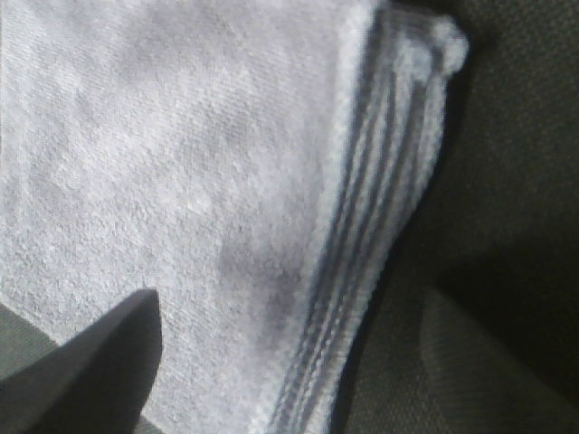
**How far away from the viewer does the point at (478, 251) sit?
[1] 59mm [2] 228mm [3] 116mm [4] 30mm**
[3] 116mm

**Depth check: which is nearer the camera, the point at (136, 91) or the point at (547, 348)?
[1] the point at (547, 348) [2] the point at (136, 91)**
[1] the point at (547, 348)

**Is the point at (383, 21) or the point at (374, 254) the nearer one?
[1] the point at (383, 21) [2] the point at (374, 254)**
[1] the point at (383, 21)

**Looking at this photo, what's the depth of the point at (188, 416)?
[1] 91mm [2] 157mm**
[2] 157mm

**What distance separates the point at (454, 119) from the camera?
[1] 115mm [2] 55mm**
[1] 115mm

